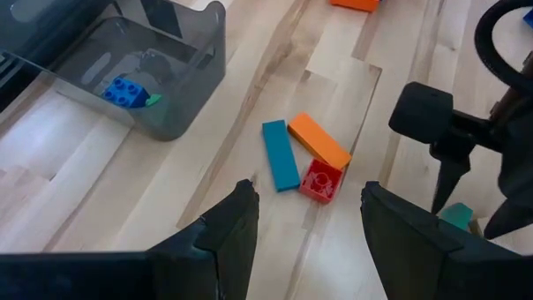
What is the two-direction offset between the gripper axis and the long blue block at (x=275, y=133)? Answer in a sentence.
Shift 0.8 inches left and 1.4 inches down.

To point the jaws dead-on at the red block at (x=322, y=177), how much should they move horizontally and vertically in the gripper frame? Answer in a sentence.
To center the red block at (x=322, y=177) on the tool axis, the gripper moves 1.0 inches right and 2.8 inches down.

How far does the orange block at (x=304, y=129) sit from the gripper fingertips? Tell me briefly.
Roughly 7.7 inches.

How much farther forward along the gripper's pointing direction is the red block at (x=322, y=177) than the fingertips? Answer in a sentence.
I'd say 6.0 inches.

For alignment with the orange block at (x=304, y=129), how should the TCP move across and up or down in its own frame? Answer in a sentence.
The gripper should go 0.4 inches right and 1.3 inches down.

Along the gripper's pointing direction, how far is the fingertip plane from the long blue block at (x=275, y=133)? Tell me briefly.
7.4 inches more.

